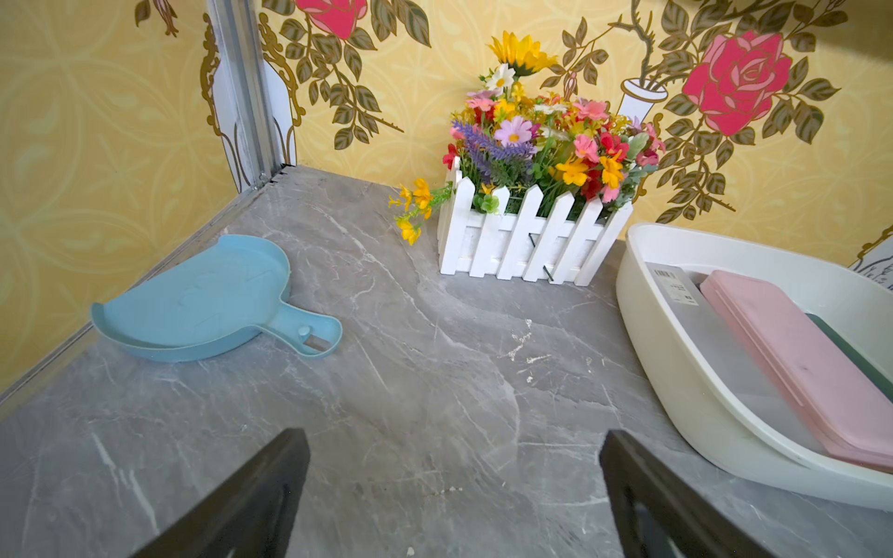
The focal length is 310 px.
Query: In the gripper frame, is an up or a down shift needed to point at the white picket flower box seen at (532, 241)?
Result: In the gripper frame, the vertical direction toward the white picket flower box seen at (532, 241) is down.
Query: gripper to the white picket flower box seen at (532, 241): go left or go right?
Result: For the white picket flower box seen at (532, 241), it's right.
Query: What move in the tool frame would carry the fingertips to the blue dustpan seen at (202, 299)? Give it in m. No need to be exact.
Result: The hand-frame displacement from the fingertips to the blue dustpan seen at (202, 299) is 0.23 m left, 0.07 m down and 0.19 m forward.
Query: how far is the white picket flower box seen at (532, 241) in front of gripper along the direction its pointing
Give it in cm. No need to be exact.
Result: That'd be 28 cm.
